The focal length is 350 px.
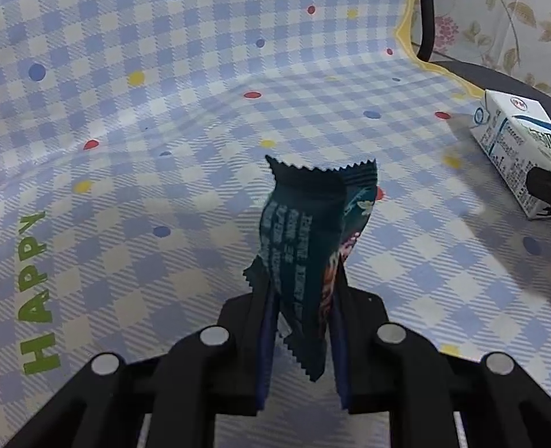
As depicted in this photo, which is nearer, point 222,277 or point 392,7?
point 222,277

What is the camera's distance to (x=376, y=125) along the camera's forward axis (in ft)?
0.878

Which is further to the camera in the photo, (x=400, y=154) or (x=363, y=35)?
(x=363, y=35)

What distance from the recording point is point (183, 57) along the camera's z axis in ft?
0.947

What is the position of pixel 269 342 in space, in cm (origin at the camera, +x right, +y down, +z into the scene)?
(-0.2, 2.9, 8.4)

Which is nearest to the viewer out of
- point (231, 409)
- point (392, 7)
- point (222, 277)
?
point (231, 409)

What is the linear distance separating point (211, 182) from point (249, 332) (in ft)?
0.483

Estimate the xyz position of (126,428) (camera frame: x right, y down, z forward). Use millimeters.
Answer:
(-32, 44, 61)

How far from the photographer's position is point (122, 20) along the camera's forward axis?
23.2 centimetres

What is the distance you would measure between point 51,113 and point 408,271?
0.293 m

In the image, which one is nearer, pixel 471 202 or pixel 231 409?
pixel 231 409

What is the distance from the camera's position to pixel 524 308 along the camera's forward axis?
14.9cm

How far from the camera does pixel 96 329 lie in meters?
0.142

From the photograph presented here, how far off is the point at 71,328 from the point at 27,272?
0.175ft

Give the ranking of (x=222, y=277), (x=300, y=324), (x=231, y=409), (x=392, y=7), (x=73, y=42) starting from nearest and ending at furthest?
(x=231, y=409)
(x=300, y=324)
(x=222, y=277)
(x=73, y=42)
(x=392, y=7)

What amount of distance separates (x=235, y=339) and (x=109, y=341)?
3.50 inches

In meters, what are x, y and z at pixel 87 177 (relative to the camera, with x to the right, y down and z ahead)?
(-0.126, -0.028, 0.211)

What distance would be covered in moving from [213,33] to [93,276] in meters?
0.241

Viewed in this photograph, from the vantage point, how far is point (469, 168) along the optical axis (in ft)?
0.761

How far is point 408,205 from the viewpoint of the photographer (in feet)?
0.655

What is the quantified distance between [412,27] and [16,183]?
0.507 meters

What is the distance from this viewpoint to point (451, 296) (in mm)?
154

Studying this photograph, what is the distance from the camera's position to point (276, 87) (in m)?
0.308
